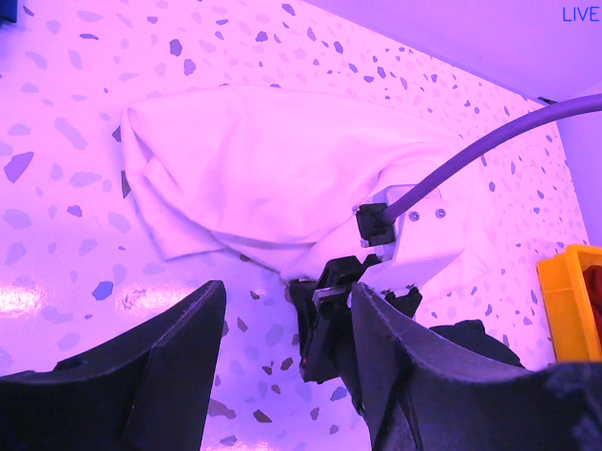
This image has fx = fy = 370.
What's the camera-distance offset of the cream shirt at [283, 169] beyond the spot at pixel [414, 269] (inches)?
5.9 inches.
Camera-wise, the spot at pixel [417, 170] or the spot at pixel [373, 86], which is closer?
The spot at pixel [417, 170].
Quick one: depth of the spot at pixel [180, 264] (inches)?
12.3 inches.
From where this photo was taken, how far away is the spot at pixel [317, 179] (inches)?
14.3 inches.
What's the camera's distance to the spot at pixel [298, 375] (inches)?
13.0 inches.
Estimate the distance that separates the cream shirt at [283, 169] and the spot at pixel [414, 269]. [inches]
7.3 inches.
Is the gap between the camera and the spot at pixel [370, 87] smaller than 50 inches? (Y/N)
Y.
